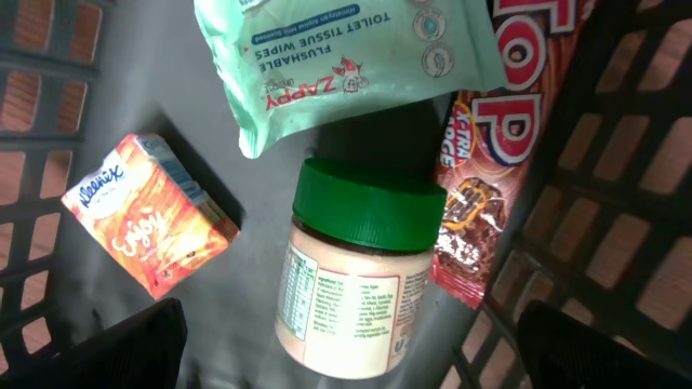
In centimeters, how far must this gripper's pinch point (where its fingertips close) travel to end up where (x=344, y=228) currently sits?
4.1

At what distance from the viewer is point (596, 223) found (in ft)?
0.440

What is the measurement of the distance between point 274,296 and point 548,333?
163 mm

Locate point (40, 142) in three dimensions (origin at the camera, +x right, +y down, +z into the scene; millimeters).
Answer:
(-145, -25, 163)

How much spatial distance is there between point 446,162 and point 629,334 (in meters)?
0.097

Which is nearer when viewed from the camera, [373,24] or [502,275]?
[373,24]

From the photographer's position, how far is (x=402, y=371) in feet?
0.706

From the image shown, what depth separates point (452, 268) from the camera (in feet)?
0.600

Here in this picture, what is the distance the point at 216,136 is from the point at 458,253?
14.4cm

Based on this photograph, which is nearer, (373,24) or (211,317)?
(373,24)

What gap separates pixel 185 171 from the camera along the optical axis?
0.620ft

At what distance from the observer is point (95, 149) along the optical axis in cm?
19.1

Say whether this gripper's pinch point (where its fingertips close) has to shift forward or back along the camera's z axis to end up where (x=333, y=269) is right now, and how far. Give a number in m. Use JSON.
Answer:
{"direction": "forward", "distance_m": 0.037}

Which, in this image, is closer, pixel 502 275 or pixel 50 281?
pixel 502 275

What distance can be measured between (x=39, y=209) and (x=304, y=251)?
0.147 meters

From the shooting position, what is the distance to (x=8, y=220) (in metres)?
0.164

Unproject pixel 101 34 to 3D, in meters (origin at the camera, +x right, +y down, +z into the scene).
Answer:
(-0.121, -0.079, 0.170)

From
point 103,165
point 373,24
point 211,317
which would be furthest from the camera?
point 211,317

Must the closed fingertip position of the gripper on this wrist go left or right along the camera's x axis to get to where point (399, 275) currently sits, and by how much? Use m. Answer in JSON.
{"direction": "right", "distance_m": 0.021}

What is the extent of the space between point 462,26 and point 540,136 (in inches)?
2.46

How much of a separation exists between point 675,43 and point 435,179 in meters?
0.103

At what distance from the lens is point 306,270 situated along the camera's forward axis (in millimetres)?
137

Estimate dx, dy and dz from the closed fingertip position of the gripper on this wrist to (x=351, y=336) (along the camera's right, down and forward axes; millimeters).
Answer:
(2, 22, 42)

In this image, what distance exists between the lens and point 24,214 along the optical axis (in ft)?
0.560

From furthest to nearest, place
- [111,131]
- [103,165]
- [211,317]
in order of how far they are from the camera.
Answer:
[211,317] > [111,131] > [103,165]

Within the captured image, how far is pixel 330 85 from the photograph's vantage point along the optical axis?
15.4 cm

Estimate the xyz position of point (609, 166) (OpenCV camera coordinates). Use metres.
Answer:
(0.103, -0.011, 0.137)
